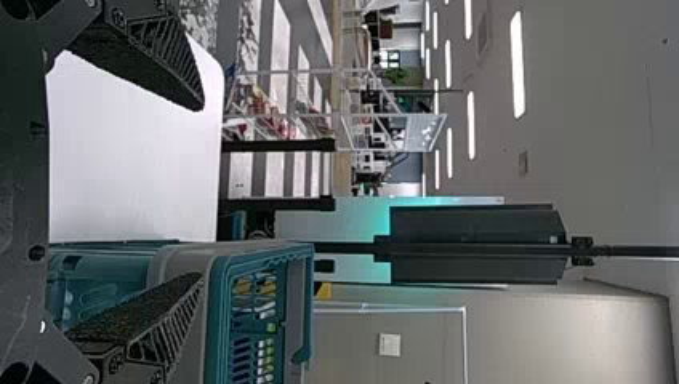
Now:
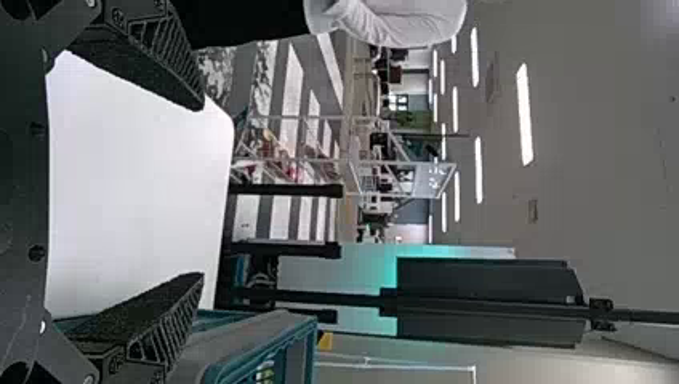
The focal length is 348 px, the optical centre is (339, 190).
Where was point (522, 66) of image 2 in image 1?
[516, 15]
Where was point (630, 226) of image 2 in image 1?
[615, 173]
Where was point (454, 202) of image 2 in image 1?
[446, 158]
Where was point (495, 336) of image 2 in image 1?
[483, 276]
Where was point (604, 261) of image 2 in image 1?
[589, 208]
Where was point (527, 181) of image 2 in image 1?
[519, 133]
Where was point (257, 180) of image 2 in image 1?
[249, 138]
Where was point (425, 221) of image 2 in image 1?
[418, 179]
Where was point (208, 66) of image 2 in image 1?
[192, 21]
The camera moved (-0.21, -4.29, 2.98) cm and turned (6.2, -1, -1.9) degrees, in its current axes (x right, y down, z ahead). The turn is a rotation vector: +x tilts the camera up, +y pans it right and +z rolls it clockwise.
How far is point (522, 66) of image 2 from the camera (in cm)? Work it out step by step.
Match in image 1: (516, 15)
Lens distortion: small
Without the rotation = (516, 15) rotated by (-6.2, 1, 1.9) degrees = (520, 64)
Disparity in x = 520 − 522 = -2 px, too small to triangulate
Depth by eye ≈ 432.4 cm
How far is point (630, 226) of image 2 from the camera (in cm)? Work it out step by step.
Match in image 1: (615, 173)
Lens distortion: small
Without the rotation = (615, 173) rotated by (-6.2, 1, 1.9) degrees = (625, 220)
Disparity in y = 220 − 226 = -6 px, too small to triangulate
Depth by eye ≈ 230.2 cm
